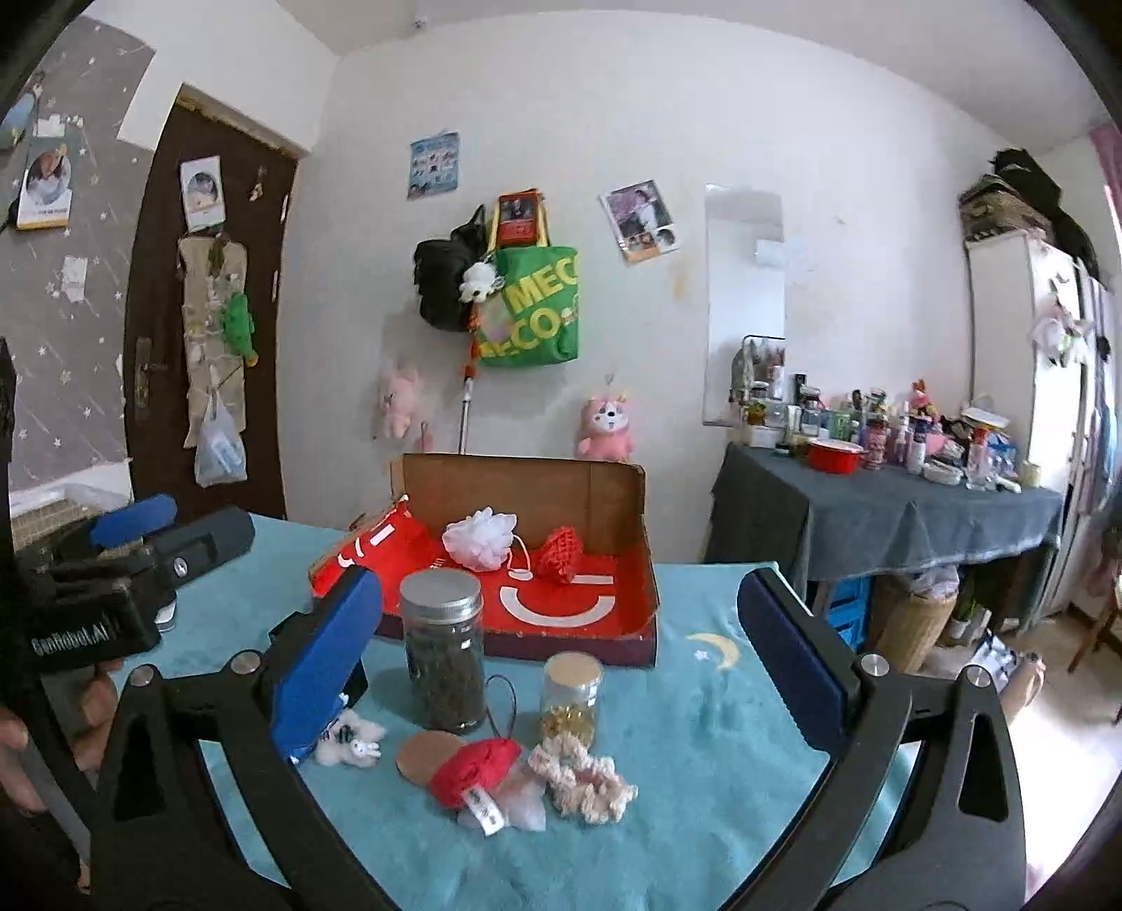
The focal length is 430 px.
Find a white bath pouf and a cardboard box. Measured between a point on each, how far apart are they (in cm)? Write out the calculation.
White bath pouf: at (481, 538), depth ≈ 53.9 cm
Cardboard box: at (632, 505), depth ≈ 59.6 cm
Offset across the image ≈ 20.4 cm
Depth offset = 59.6 − 53.9 = 5.7 cm
Straight-line distance = √(offset across the image² + depth offset²) = √(20.4² + 5.7²) = 21.2 cm
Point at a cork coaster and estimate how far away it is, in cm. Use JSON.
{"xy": [425, 757], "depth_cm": 24.0}
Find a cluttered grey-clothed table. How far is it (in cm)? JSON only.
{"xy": [877, 512], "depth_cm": 75.6}
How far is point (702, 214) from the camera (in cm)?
130.4
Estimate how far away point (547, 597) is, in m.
0.497
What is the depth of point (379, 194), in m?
1.420
